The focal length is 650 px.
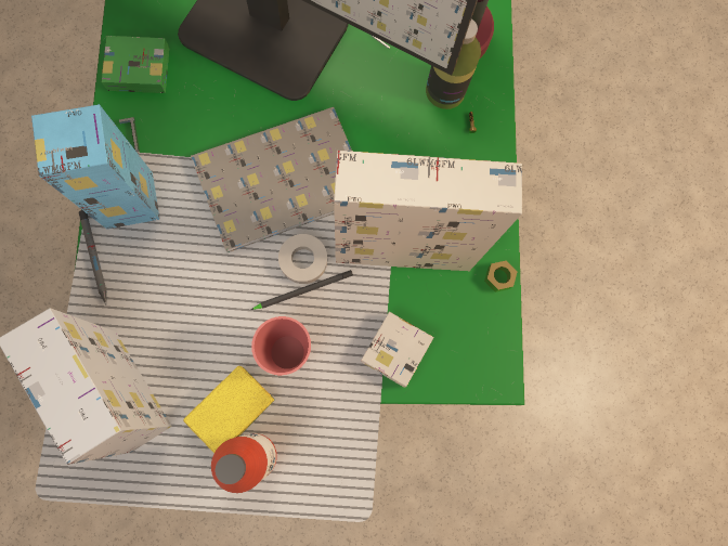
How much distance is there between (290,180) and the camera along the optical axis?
3.081ft

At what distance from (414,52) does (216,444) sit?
1.866 ft

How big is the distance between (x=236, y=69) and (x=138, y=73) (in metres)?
0.139

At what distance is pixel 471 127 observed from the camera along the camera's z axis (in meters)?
0.977

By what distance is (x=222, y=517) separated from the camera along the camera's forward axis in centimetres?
173.5

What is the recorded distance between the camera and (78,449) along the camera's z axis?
66.8cm

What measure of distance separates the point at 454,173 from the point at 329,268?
0.312 meters

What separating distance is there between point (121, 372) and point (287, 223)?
0.292 meters

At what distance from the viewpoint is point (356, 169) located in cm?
66.6

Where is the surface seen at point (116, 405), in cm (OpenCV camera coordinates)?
(-26.5, 14.2, 70.9)

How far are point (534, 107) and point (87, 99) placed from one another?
4.436 feet

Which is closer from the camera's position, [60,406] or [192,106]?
[60,406]

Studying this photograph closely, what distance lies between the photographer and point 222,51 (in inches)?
38.81

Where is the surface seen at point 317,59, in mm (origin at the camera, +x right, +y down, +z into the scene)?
(-69, -323, 989)

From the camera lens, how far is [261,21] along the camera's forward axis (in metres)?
0.998

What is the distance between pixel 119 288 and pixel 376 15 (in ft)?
1.646

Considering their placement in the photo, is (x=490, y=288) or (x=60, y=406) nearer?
(x=60, y=406)

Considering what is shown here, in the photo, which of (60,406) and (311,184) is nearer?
(60,406)

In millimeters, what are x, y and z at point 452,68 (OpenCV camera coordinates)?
(114, -264, 841)

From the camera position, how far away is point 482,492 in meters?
1.771

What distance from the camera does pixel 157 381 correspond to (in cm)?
88.9
